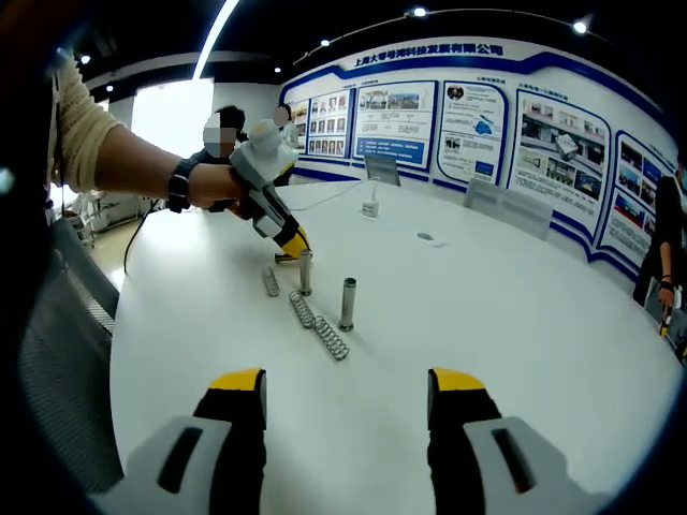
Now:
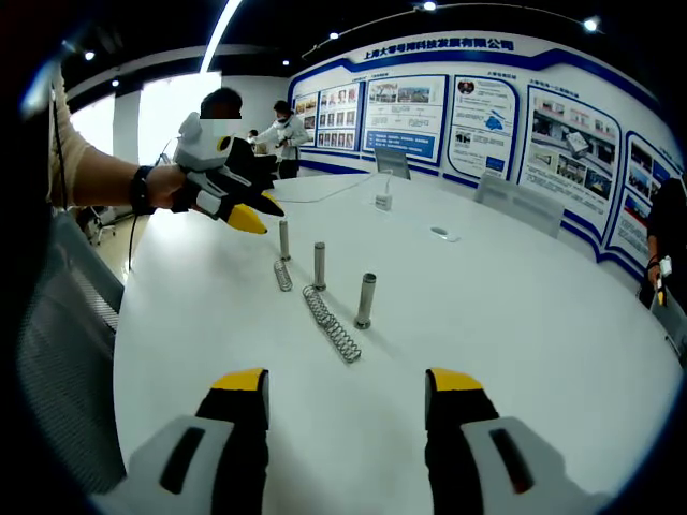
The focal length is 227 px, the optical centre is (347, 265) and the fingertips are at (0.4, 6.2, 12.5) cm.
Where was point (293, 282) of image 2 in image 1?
[280, 287]
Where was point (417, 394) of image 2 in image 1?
[412, 394]
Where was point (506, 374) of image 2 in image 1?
[501, 374]
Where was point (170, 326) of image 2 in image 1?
[164, 330]
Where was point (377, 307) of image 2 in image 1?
[358, 311]
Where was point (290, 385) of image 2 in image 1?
[284, 387]
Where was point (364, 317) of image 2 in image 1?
[347, 320]
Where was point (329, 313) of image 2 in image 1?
[314, 317]
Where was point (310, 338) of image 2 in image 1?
[297, 340]
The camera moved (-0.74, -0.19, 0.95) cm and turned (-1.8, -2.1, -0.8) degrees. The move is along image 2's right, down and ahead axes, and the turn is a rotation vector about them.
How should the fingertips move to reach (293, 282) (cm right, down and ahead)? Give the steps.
In image 1: (280, 287)
Lens distortion: small
Corrected for the turn = (280, 287) rotated by (1.8, 2.1, 0.8) degrees = (289, 279)
Shift in x = 289 − 293 = -4 px, too small to triangulate
Depth by eye ≈ 27.4 cm
Right of the camera ≈ -6.7 cm
Down from the camera ≈ 2.0 cm
From the fingertips = (right, down, depth) − fingertips = (-6.7, 2.0, 27.4) − (0.4, 6.2, 12.5) = (-7.1, -4.2, 14.9) cm
Is that point where the fingertips would close? no
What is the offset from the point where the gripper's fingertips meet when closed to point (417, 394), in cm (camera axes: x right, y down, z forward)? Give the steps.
In image 1: (412, 394)
Lens distortion: too large to triangulate
Depth by eye ≈ 15.4 cm
Right of the camera ≈ 5.5 cm
Down from the camera ≈ 10.3 cm
From the fingertips = (right, down, depth) − fingertips = (5.5, 10.3, 15.4) − (0.4, 6.2, 12.5) = (5.1, 4.1, 2.9) cm
Is that point where the fingertips would close? no
